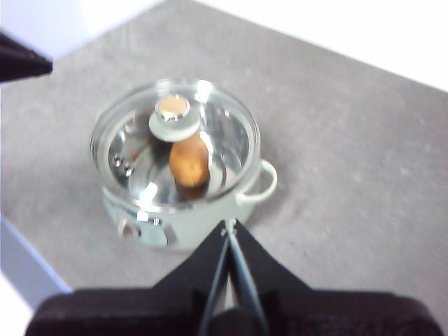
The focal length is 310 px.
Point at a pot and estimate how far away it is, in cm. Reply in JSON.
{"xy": [155, 210], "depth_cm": 39.1}
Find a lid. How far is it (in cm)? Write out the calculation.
Location: (187, 160)
Edges: (99, 173), (251, 114)
Apparent span = sqrt((251 - 99)^2 + (173 - 114)^2) = 163 px
Real span ≈ 23.5 cm
Depth = focal length * real span / apparent span = 310 * 23.5 / 163 = 44.7 cm
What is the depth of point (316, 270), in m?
0.474
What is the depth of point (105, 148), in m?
0.467
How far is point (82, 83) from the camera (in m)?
0.764
